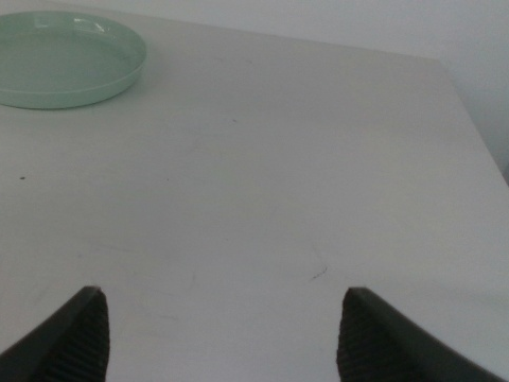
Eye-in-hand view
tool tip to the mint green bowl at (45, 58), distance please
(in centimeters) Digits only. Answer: 42.9
